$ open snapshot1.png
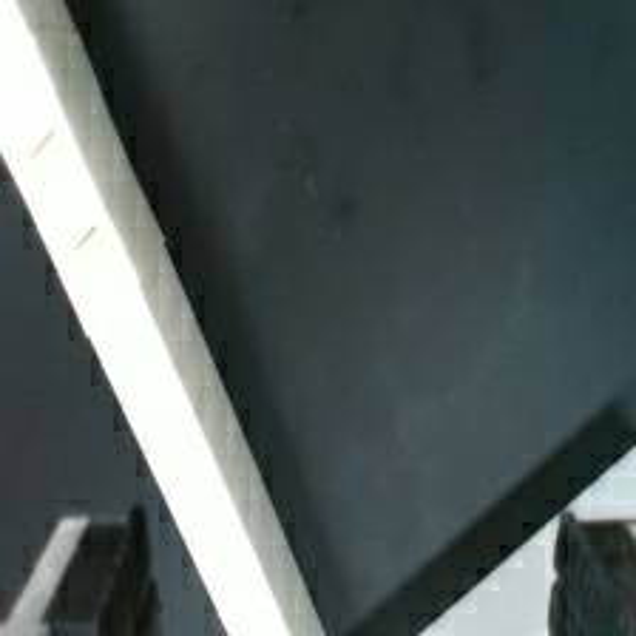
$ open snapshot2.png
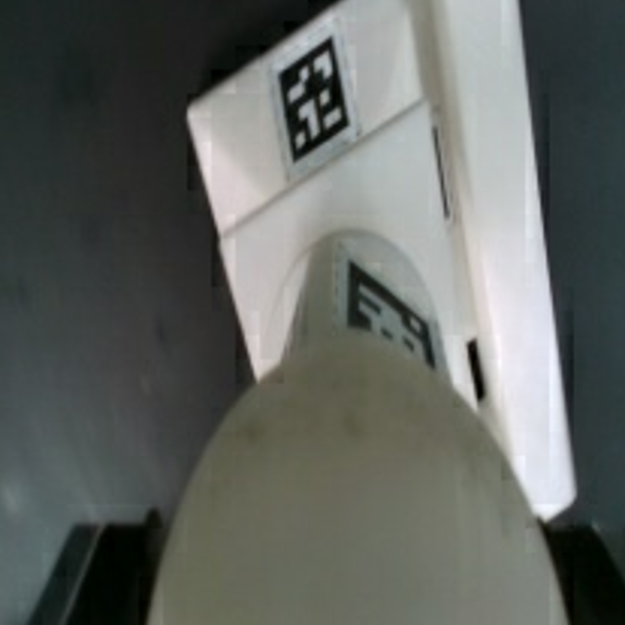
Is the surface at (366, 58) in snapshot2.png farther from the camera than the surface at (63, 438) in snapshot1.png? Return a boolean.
False
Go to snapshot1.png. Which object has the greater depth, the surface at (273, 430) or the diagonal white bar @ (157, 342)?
The surface at (273, 430)
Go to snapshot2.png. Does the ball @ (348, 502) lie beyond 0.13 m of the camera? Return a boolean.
False
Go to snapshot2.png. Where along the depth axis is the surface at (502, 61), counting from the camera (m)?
Around 0.143 m
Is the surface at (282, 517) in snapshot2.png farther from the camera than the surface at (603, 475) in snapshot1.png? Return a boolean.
False
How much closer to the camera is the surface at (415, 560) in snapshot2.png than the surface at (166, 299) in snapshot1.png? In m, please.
0.104 m
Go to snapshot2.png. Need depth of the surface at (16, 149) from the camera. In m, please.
Around 0.179 m
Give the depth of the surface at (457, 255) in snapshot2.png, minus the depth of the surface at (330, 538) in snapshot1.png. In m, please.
-0.029 m
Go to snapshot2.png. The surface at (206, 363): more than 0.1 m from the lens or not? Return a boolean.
True
